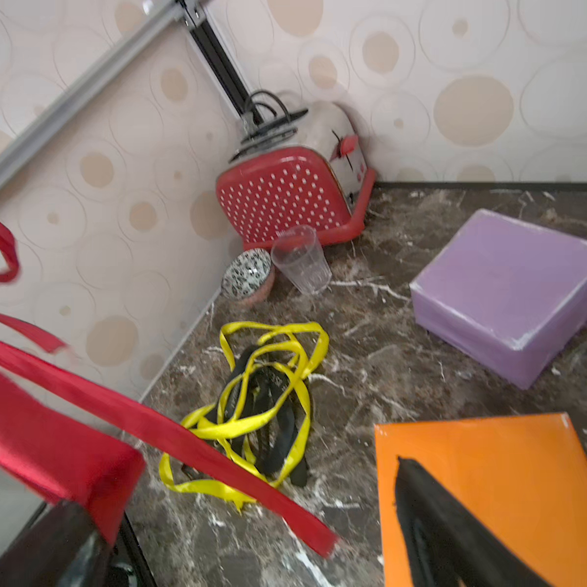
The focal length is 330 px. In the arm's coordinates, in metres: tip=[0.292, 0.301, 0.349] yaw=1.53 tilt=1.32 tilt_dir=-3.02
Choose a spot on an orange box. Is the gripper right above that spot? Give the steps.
Orange box: pixel (501, 488)
Where the gripper would land: below the picture
Offset right in the picture ≈ 0.066 m
Offset up in the picture ≈ 0.045 m
Picture right, in the arm's axes = (cos(yaw), sin(yaw)) = (cos(1.53), sin(1.53)) = (0.041, 0.999)
Picture up, in the arm's axes = (-sin(yaw), cos(yaw)) = (-0.999, 0.041)
Move = offset right × picture right + offset up × picture up = 0.066 × (0.041, 0.999) + 0.045 × (-0.999, 0.041) = (-0.042, 0.068) m
Target = tip + move = (0.292, 0.301) + (-0.042, 0.068) = (0.250, 0.369) m
Distance to move = √((-0.042)² + 0.068²) = 0.080 m
Lined up (within 0.02 m)? 0.080 ≥ 0.02, so no
